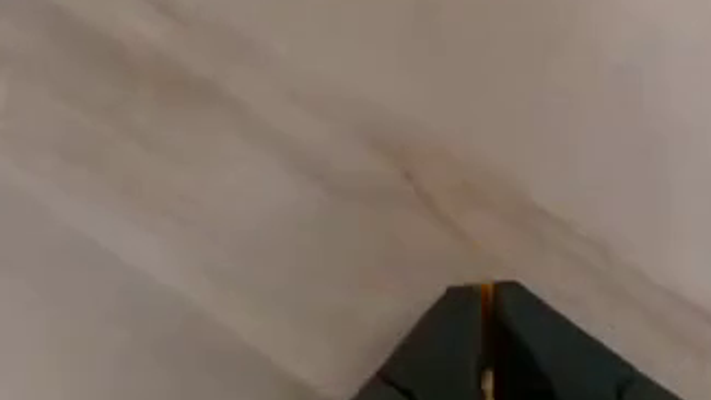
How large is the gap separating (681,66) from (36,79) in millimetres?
87

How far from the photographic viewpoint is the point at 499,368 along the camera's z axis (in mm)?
89

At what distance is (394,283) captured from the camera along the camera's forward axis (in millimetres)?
96

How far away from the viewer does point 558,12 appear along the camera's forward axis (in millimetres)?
90

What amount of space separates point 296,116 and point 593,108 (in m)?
0.039

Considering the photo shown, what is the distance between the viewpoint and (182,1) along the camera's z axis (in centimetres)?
9.8

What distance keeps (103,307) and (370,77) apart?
0.049 meters

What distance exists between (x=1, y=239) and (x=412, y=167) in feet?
0.193

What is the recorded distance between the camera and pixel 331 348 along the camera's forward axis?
0.321 ft

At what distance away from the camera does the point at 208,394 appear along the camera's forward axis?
0.331 ft

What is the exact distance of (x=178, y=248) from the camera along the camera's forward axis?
10.0cm

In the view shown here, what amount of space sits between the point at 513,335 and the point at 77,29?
0.071m

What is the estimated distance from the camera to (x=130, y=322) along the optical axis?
10.2 centimetres

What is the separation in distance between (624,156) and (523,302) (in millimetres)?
23

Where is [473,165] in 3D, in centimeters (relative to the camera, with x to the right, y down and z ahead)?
(1.6, -0.5, 9.3)

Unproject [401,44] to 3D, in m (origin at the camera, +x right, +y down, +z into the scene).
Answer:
(0.006, -0.021, 0.093)

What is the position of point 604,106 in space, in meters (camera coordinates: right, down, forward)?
(0.033, -0.012, 0.089)

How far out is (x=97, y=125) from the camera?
10.1cm
